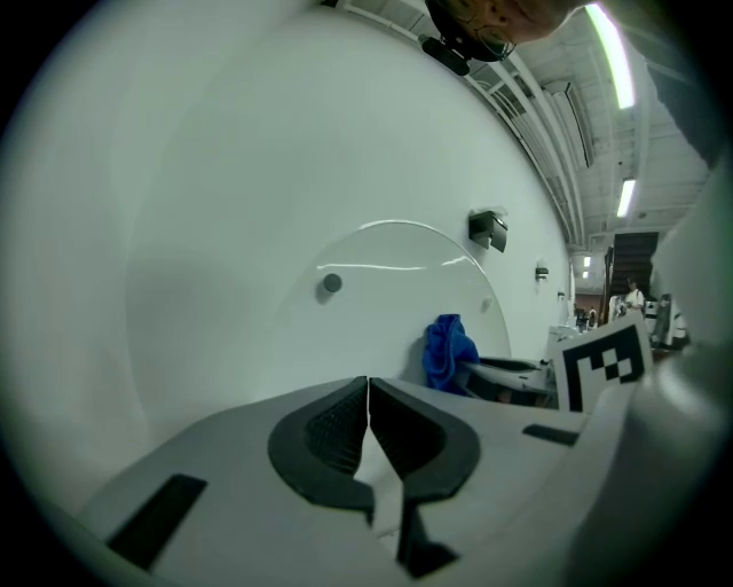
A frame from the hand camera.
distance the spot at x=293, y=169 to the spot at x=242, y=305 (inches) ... 13.7
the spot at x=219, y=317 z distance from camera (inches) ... 12.0
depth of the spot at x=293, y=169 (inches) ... 14.1
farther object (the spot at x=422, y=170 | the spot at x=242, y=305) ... spot at x=422, y=170
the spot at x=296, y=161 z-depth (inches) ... 14.1
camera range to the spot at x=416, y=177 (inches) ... 20.3
